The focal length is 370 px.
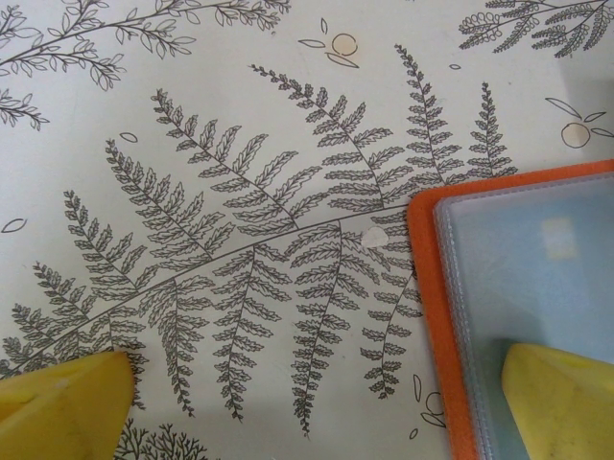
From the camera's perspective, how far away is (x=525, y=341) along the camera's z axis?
0.324 ft

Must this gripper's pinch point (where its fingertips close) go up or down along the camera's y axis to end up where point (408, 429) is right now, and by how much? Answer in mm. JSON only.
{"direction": "down", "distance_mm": 18}

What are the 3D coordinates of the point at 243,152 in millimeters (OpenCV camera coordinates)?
(-19, -22, 106)

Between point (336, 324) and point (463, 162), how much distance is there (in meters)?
0.059

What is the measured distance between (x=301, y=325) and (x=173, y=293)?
0.036 m

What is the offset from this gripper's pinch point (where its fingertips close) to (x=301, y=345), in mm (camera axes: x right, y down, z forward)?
(-4, -4, 6)

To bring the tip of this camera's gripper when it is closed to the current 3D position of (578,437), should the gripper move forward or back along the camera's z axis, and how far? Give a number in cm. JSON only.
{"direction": "back", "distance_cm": 2.5}

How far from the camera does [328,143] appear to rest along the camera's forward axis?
0.351 ft

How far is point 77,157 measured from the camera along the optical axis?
10.4 cm

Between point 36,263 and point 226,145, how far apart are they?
0.061 meters

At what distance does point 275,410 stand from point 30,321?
6.9 centimetres

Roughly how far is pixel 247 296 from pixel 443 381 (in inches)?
2.22

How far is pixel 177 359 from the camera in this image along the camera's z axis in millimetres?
98

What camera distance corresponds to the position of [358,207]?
10.5 centimetres

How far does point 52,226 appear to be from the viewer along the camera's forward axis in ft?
0.333

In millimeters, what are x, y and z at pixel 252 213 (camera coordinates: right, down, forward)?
(-16, -5, 104)

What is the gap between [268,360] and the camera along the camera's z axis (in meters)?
0.099

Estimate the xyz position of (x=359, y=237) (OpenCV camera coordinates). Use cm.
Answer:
(1.4, 0.2, 10.4)

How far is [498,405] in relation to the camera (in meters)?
0.096

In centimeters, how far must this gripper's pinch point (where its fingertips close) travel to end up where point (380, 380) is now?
1.9

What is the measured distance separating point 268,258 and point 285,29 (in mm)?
68

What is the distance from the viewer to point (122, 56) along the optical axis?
10.8 centimetres
